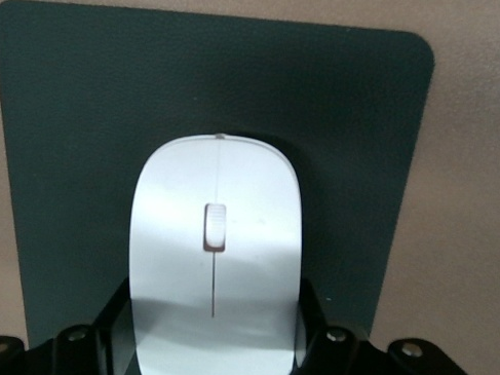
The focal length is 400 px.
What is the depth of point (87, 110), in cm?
15.6
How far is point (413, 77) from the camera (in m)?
0.14
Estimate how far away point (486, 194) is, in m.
0.14
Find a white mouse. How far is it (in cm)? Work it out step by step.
Position in the image: (216, 240)
Edges: (129, 268), (300, 268)
Span in the image = 300 - 129 = 171 px
Physical span ≈ 6.0 cm
Depth = focal length * physical span / span in the image = 400 * 6.0 / 171 = 14.0 cm
